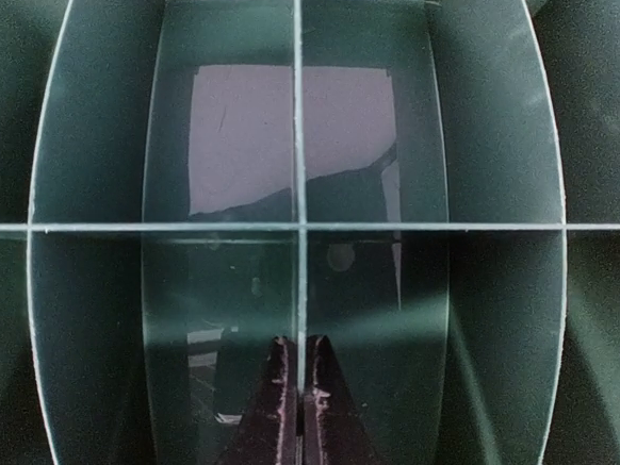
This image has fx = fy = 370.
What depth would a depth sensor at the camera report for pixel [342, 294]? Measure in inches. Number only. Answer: 5.6
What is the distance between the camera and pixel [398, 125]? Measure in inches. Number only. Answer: 5.9
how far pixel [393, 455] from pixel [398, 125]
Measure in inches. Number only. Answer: 5.7
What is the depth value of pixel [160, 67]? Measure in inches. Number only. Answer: 5.7
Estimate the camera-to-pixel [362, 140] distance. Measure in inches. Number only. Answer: 5.8
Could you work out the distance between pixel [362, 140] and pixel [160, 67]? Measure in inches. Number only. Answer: 3.8
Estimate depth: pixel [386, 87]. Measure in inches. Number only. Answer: 5.9
